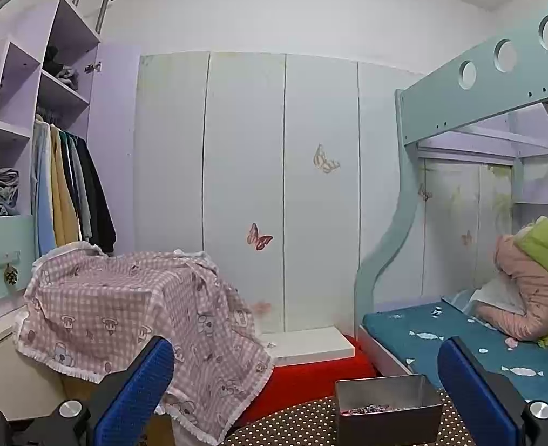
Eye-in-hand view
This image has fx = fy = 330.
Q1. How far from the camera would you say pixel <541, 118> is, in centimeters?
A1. 148.0 cm

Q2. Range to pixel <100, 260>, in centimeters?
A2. 123.2 cm

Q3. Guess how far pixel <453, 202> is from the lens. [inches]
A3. 67.9 in

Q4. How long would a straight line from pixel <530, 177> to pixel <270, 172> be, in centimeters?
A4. 164.7 cm

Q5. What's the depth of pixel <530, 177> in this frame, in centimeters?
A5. 164.1 cm

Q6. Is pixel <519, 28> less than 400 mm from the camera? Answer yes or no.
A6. no

